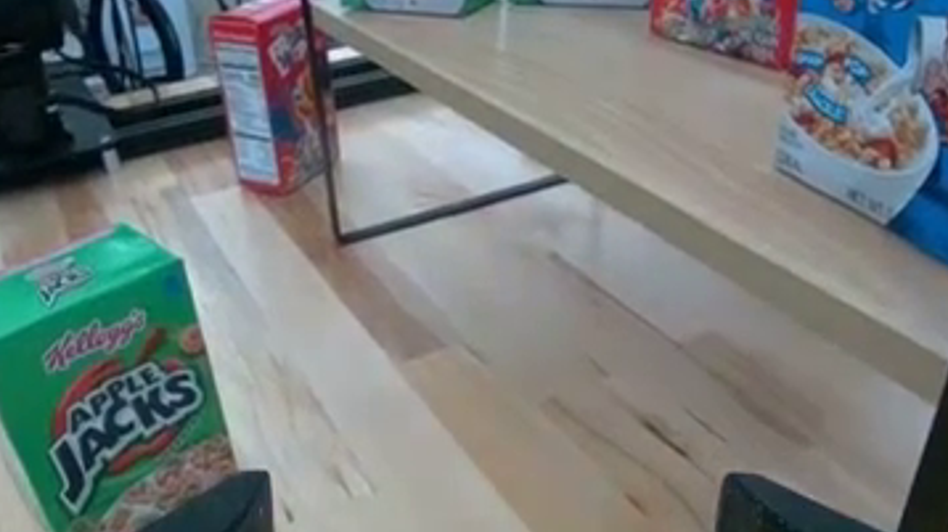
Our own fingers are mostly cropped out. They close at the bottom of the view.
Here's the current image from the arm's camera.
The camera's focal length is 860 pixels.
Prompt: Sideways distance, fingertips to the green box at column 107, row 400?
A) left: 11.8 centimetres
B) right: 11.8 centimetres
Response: A) left: 11.8 centimetres

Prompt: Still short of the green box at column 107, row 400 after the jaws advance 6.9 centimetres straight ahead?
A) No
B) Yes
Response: B) Yes

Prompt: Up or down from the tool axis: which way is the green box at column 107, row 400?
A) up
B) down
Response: B) down

